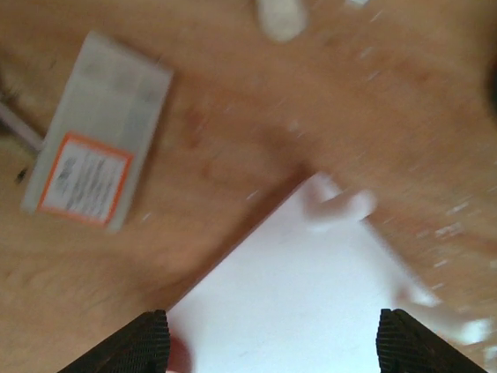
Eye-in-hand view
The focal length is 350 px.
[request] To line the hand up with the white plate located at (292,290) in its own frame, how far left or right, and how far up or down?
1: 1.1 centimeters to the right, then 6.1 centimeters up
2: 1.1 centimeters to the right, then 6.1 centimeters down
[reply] 2: 1.1 centimeters to the right, then 6.1 centimeters down
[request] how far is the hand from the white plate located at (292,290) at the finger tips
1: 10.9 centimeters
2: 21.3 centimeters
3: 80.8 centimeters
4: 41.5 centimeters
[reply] 1: 10.9 centimeters
